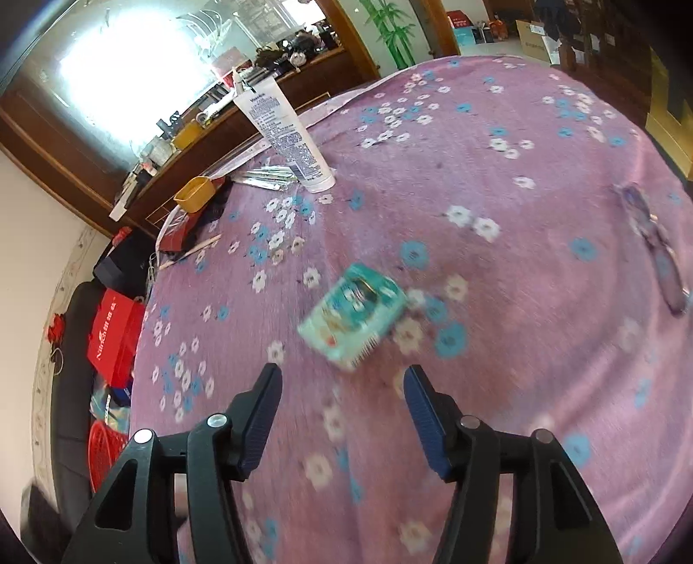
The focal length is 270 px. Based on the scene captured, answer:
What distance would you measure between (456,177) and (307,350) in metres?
0.226

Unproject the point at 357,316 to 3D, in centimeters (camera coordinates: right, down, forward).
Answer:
(0.8, 2.5, 19.8)

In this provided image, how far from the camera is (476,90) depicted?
1.017 feet

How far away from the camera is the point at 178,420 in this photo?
0.833 ft

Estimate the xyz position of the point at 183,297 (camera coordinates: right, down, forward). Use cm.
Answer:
(-25.6, 2.1, 36.4)

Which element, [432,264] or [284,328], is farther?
[284,328]

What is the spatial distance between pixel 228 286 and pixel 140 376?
25.5cm

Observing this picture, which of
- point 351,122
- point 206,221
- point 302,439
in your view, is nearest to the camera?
point 302,439

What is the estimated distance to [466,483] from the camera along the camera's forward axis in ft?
0.153

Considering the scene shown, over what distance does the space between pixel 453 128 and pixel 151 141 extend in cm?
101.5

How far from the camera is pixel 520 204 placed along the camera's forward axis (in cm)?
19.9

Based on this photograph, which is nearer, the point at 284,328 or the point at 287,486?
the point at 287,486

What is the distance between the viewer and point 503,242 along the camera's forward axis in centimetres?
19.1

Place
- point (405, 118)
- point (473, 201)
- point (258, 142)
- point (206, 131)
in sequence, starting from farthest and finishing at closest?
point (206, 131) > point (258, 142) > point (405, 118) > point (473, 201)

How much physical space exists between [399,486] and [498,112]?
431 mm

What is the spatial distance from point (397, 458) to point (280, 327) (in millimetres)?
160

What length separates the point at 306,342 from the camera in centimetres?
22.8

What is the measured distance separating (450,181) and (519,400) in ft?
0.699

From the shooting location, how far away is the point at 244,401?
79mm

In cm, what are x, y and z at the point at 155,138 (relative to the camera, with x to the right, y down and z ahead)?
(-70.9, -55.7, 70.1)

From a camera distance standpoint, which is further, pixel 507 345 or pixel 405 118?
pixel 405 118

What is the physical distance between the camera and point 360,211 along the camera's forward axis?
0.903 ft

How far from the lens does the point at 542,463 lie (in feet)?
0.152
